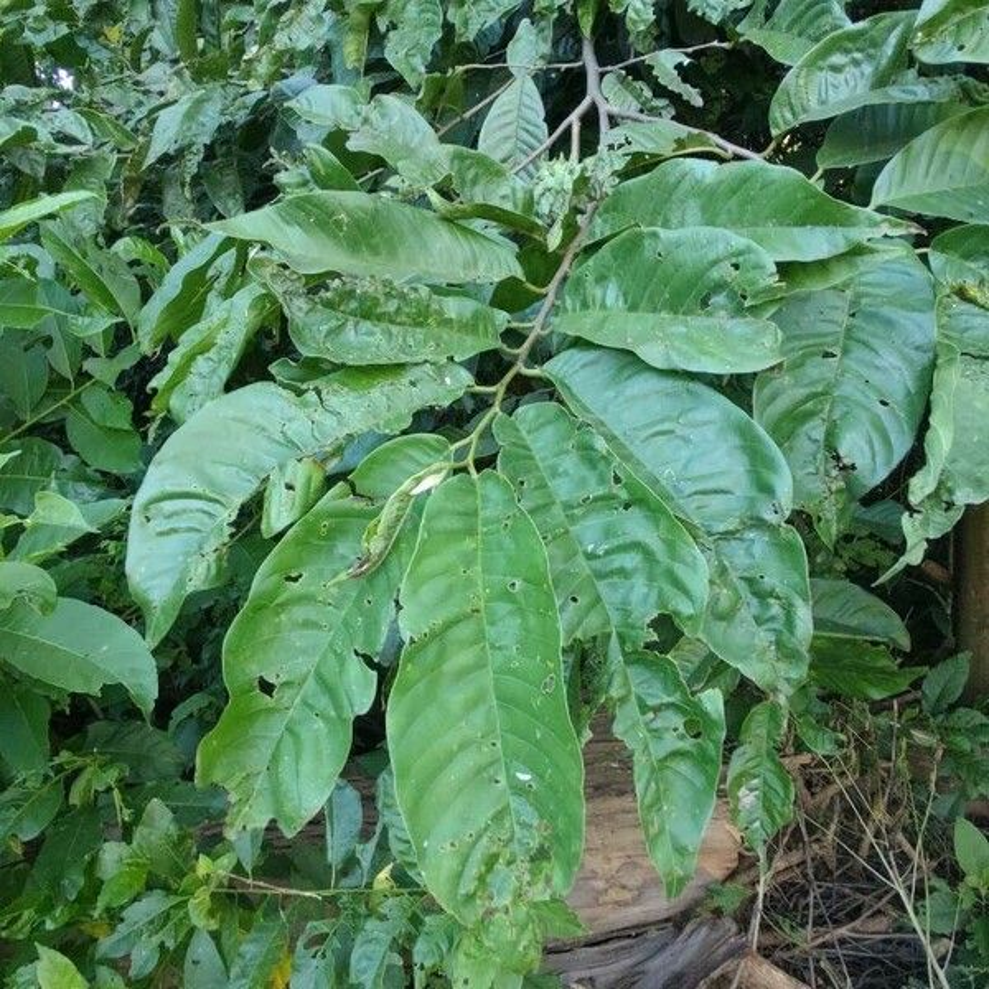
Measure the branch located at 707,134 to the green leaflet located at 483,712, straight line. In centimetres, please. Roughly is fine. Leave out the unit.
44

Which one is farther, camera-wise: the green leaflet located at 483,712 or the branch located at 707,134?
branch

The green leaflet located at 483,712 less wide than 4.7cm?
Nope.

